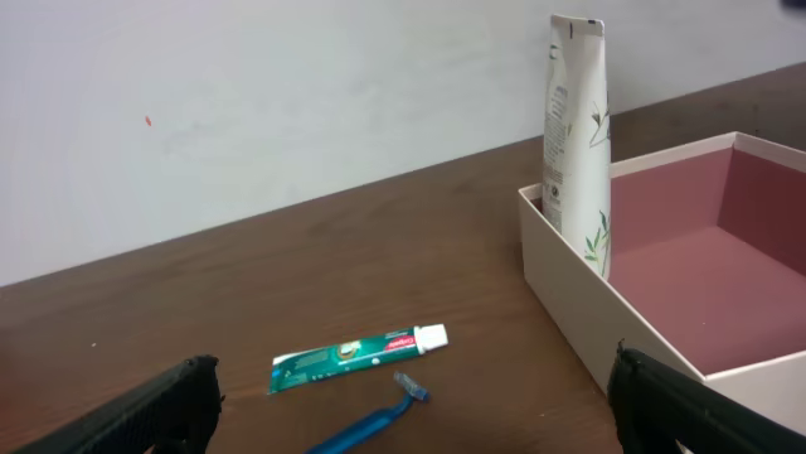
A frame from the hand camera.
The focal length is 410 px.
If a scanner read the photo column by column starting from the left, which would it reach first: the toothpaste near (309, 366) or the white tube?

the toothpaste

To stop the toothpaste from being pushed sideways into the white tube, which side of the toothpaste should a stopper go on, right or left, as the camera sees it?

right

